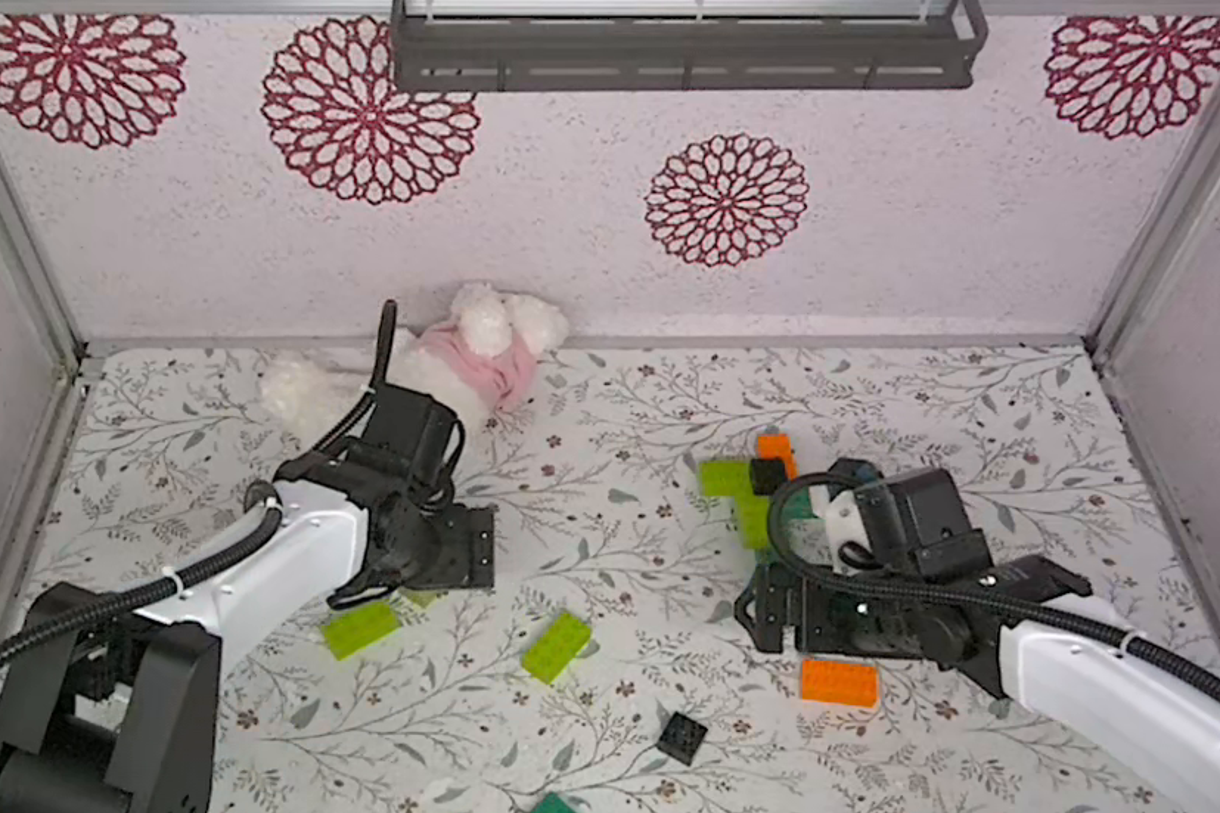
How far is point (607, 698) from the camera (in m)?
0.965
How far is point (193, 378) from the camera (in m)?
1.210
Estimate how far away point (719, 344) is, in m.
1.252
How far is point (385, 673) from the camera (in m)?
0.983
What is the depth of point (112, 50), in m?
1.000
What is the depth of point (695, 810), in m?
0.900
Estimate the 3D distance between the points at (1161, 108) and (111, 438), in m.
1.108
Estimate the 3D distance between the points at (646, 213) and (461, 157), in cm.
20.6
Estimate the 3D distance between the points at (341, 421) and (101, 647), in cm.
27.8
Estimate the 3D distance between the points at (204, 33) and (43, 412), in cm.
49.1
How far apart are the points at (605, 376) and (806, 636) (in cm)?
49.0
